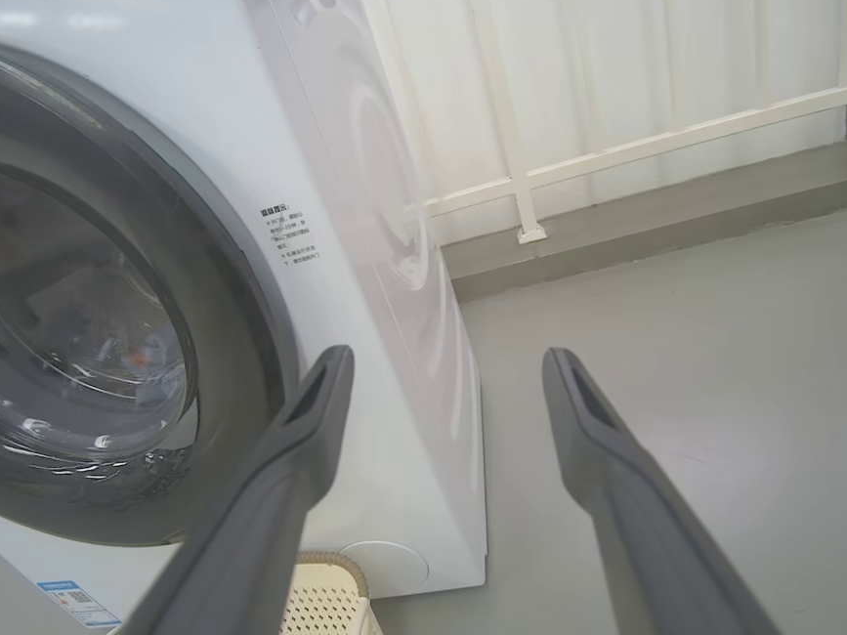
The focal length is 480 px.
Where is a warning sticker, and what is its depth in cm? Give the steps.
Position in the image: (284, 218)
Opposite edges: (278, 203), (302, 263)
Apparent span = sqrt((302 - 278)^2 + (263 - 203)^2) = 65 px
Real span ≈ 4.7 cm
Distance = focal length * real span / apparent span = 480 * 4.7 / 65 = 34.7 cm
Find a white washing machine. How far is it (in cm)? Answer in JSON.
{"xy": [115, 193], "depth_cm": 32.3}
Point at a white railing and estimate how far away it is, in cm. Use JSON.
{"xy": [554, 174], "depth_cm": 122.5}
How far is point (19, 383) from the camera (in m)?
0.524
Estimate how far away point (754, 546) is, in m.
0.529
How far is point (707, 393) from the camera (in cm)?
74.8
